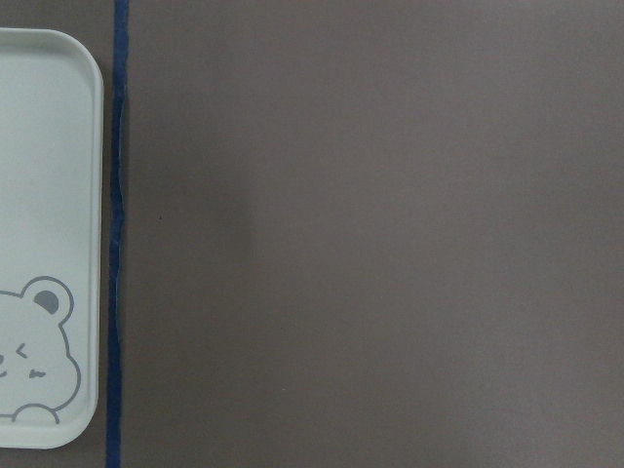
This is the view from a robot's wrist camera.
| the surface at column 267, row 355 depth estimate | 31.1 cm. |
| the bear-print plate near column 49, row 195–the surface at column 588, row 72 distance | 37.0 cm. |
| estimated depth of the surface at column 168, row 306 | 30.6 cm. |
